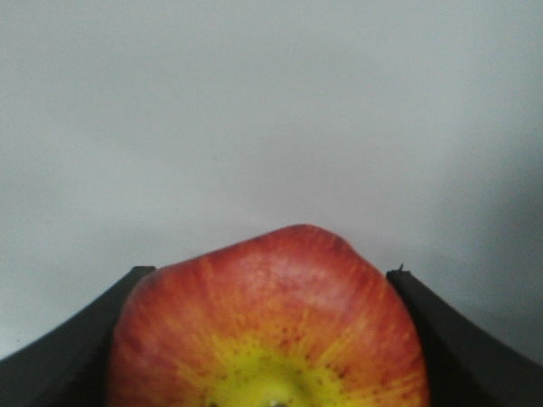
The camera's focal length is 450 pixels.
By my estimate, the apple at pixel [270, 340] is 8.2 centimeters from the camera.
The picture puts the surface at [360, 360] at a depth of 6.9 centimeters.
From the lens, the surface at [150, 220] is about 13.5 centimeters away.
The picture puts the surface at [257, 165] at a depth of 14.0 centimeters.
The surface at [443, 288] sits 13.9 centimeters from the camera.
